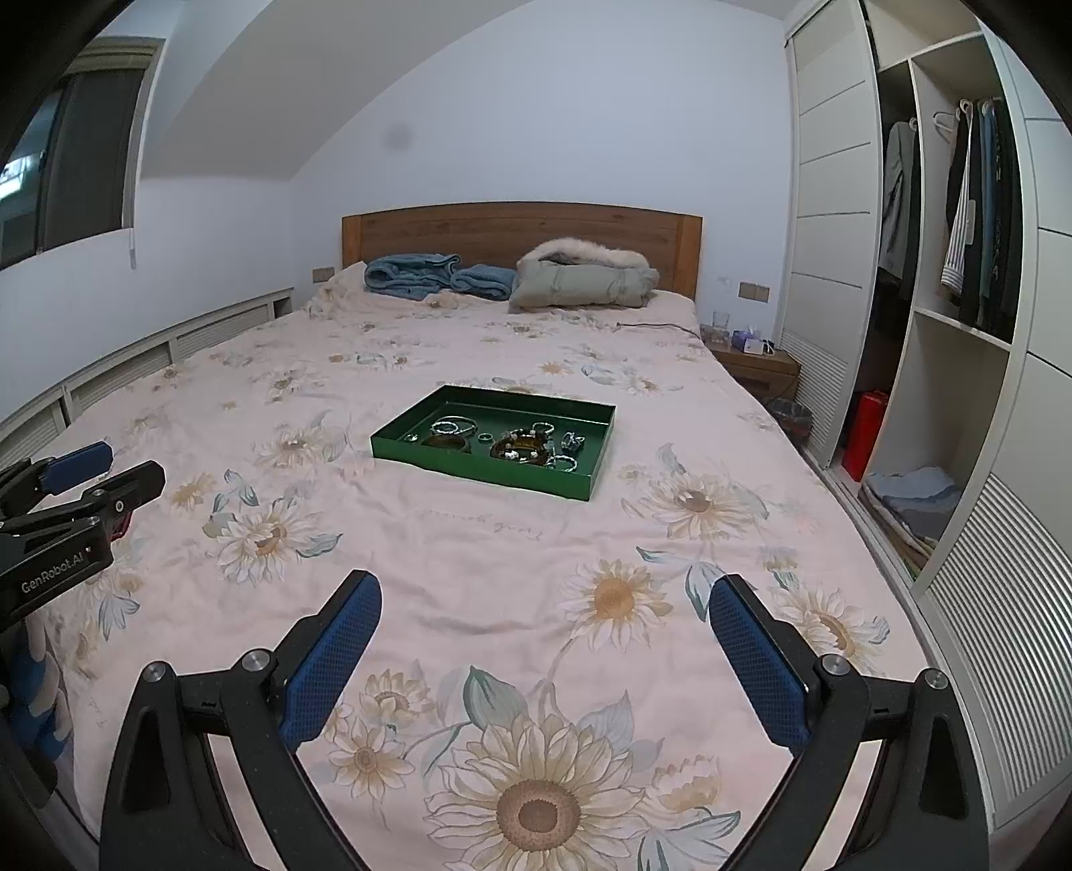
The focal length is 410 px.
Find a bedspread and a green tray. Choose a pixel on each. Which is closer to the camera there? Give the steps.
Bedspread: at (545, 703), depth ≈ 25.1 cm
Green tray: at (496, 413), depth ≈ 67.8 cm
Compare the depths: 25.1 < 67.8
Answer: bedspread
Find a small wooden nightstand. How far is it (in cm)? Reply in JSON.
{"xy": [768, 376], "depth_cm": 158.8}
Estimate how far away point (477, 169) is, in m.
1.667
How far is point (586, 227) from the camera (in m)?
1.719
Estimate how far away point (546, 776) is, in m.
0.202
